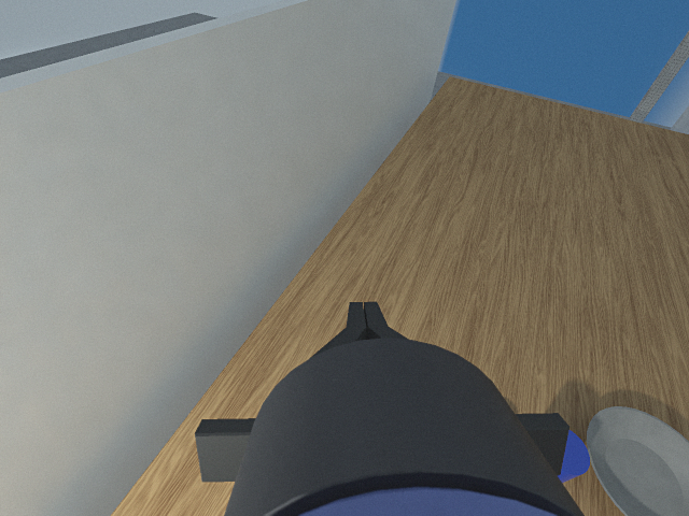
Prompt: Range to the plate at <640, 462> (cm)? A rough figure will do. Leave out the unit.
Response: 44

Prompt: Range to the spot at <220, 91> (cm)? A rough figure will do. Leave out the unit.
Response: 36

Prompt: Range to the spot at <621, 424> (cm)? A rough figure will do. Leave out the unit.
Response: 47

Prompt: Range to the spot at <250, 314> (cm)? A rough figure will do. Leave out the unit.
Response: 62

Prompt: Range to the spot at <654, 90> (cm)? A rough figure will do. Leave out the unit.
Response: 161

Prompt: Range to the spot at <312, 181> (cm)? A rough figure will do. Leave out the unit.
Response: 66

